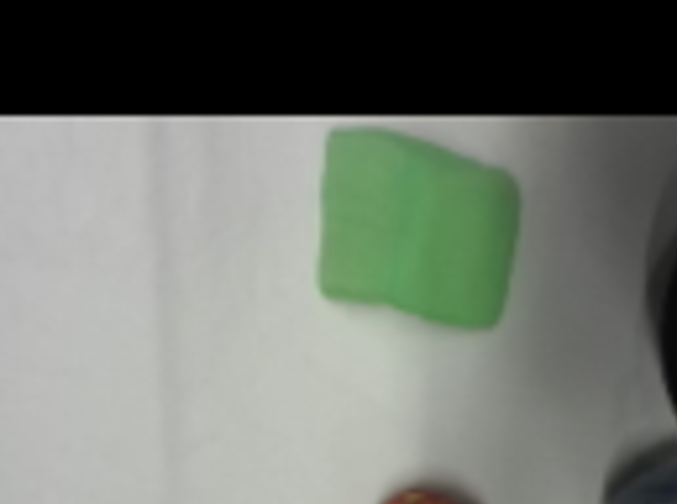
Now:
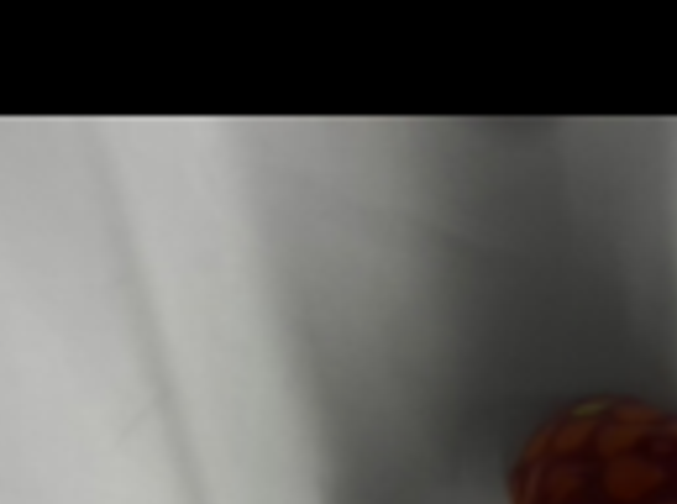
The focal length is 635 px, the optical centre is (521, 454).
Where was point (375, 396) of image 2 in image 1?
[317, 460]
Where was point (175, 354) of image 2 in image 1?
[225, 418]
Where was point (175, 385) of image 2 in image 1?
[221, 432]
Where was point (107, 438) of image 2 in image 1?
[181, 449]
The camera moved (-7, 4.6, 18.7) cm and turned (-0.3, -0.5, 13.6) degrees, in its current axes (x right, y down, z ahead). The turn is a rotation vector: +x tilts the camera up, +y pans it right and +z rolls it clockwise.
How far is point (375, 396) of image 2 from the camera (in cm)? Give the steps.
Same point in image 1: (317, 460)
Lens distortion: small
With the camera's turn undone = (317, 460) rotated by (0.3, 0.5, -13.6) degrees = (330, 504)
Disparity in y = 504 - 396 = 108 px
Pixels from centre = 504 - 454 = 50 px
Depth = (focal length * move down - pixels from centre * move ahead) / disparity = (635 * 4.6 - 50 * 18.7) / 108 = (2921 - 935) / 108 = 1986 / 108 = 18.4 cm
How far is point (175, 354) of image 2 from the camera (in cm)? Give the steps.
Same point in image 1: (225, 418)
Lens distortion: small
With the camera's turn undone = (225, 418) rotated by (0.3, 0.5, -13.6) degrees = (231, 485)
Disparity in y = 485 - 354 = 131 px
Pixels from centre = 485 - 454 = 31 px
Depth = (focal length * move down - pixels from centre * move ahead) / disparity = (635 * 4.6 - 31 * 18.7) / 131 = (2921 - 579.7) / 131 = 2341.3 / 131 = 17.9 cm
